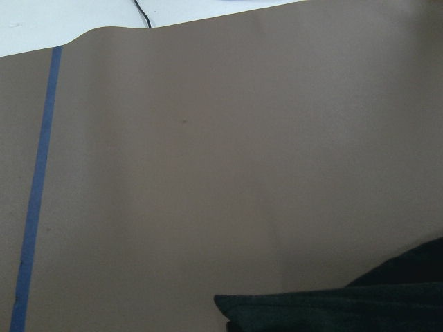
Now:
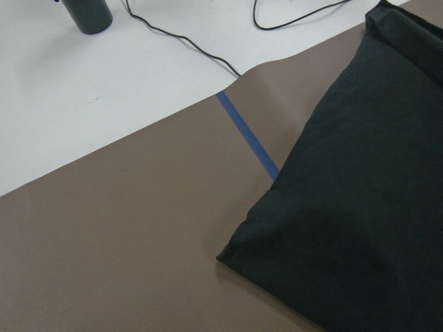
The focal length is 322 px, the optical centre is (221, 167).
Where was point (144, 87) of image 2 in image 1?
[63, 25]
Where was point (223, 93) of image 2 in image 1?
[61, 48]
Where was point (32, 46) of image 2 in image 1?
out of view
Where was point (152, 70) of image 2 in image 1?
[80, 10]
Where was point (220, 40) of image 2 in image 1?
out of view
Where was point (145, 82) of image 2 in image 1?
[66, 20]
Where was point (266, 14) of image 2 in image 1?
out of view
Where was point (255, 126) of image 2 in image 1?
[63, 95]
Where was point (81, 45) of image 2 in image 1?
out of view
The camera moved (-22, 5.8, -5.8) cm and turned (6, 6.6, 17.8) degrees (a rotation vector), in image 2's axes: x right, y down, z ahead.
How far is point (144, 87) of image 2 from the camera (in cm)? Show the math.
Match in image 1: (63, 25)
Lens distortion: small
Corrected for the turn = (63, 25) rotated by (-6, -6.6, -17.8) degrees = (-12, 117)
Disparity in x = -12 - 144 = -156 px
Pixels from centre = -12 - 221 = -233 px
Depth = (focal length · move right - pixels from centre · move ahead) / disparity = (322 · (-22) - (-233) · (-5.8)) / (-156) = (-7084 - 1351.4) / (-156) = -8435.4 / (-156) = 54.1 cm
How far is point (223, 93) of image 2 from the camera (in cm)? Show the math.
Match in image 1: (61, 48)
Lens distortion: small
Corrected for the turn = (61, 48) rotated by (-6, -6.6, -17.8) degrees = (-9, 140)
Disparity in x = -9 - 223 = -232 px
Pixels from centre = -9 - 221 = -230 px
Depth = (focal length · move right - pixels from centre · move ahead) / disparity = (322 · (-22) - (-230) · (-5.8)) / (-232) = (-7084 - 1334) / (-232) = -8418 / (-232) = 36.3 cm
